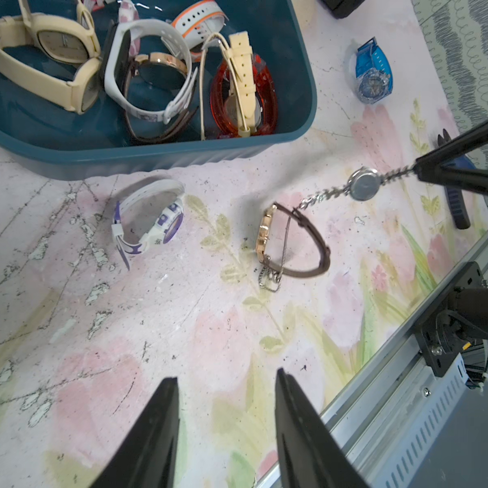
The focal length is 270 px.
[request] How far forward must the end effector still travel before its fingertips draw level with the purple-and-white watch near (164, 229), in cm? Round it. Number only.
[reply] 11
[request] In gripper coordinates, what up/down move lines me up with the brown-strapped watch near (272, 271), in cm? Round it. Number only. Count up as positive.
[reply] -6
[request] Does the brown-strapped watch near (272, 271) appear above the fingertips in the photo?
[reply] yes
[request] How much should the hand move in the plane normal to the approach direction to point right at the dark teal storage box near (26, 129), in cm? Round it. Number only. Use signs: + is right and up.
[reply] (-14, 7)
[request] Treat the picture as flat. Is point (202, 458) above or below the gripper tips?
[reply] below
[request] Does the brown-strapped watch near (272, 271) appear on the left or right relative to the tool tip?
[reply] right
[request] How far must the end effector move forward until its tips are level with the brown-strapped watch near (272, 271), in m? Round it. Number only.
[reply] 0.16
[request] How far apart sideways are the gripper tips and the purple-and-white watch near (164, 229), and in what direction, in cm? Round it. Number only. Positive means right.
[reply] -4
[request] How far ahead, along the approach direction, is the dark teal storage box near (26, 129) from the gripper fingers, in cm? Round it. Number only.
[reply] 14
